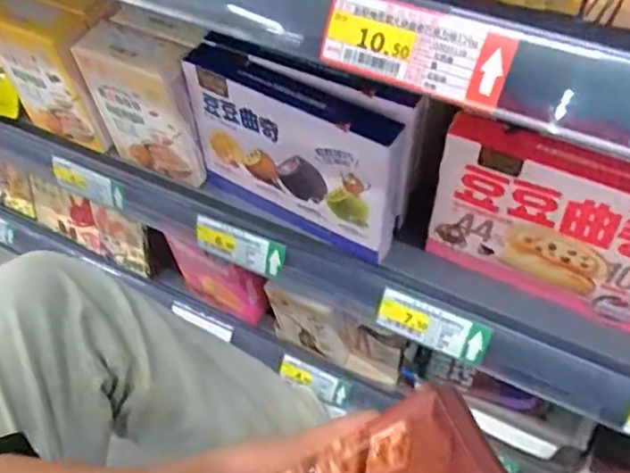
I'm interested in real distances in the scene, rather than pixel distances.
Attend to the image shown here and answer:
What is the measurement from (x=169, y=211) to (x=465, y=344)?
0.315 metres

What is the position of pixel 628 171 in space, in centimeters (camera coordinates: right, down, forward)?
(20.4, -4.2, 40.0)

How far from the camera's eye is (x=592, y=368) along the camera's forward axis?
48.6 cm

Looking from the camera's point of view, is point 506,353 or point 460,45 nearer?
point 460,45

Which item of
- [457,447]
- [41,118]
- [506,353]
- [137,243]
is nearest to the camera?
[457,447]

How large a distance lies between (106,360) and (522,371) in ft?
1.172

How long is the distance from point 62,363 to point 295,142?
0.854ft

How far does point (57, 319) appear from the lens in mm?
510

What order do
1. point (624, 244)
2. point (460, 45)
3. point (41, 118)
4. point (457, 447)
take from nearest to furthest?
point (457, 447)
point (460, 45)
point (624, 244)
point (41, 118)

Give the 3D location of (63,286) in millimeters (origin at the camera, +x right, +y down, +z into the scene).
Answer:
(-213, 42, 521)

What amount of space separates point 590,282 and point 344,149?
0.212 metres

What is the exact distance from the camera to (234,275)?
0.689m

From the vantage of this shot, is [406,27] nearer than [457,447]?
No

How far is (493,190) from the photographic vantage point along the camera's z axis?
448 mm

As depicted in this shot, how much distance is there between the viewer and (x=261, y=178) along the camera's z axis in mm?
545

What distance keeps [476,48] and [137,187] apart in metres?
0.419

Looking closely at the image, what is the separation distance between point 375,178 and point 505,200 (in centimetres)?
9.6

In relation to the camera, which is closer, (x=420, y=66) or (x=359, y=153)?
(x=420, y=66)

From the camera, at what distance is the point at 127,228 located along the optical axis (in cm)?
81.8

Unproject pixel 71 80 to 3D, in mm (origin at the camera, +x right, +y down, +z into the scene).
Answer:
(-223, -143, 563)

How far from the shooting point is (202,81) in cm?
49.6

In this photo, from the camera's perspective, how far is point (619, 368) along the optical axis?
477 mm

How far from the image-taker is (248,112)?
1.601 feet
